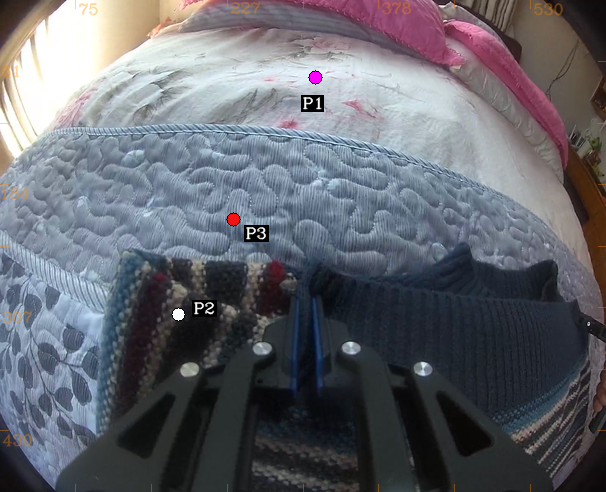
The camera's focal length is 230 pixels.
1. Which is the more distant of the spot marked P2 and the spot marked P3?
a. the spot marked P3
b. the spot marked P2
a
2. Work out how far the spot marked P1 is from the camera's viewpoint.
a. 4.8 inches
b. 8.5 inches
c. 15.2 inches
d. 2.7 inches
b
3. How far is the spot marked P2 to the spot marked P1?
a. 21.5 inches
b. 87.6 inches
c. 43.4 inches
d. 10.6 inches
d
